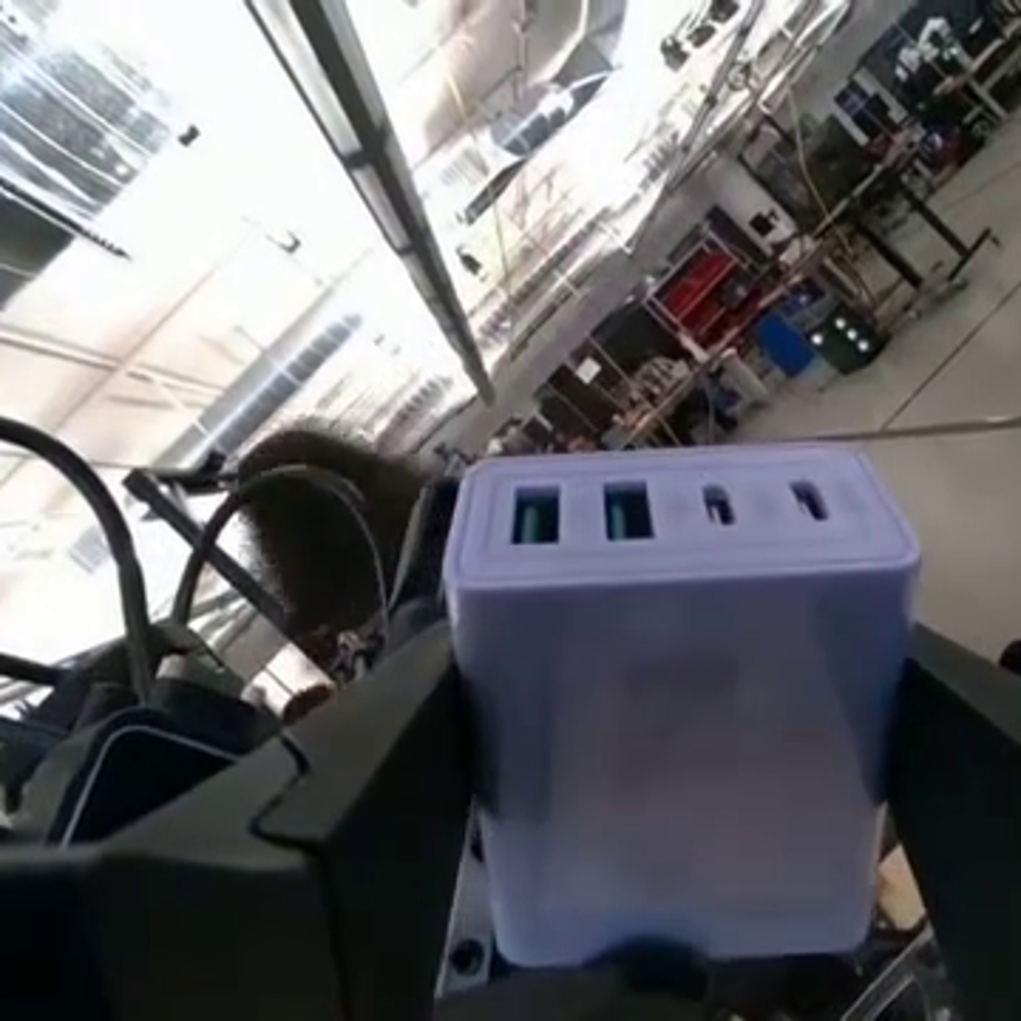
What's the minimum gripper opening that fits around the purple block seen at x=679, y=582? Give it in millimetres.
42 millimetres
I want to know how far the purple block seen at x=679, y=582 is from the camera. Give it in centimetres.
8.6 centimetres
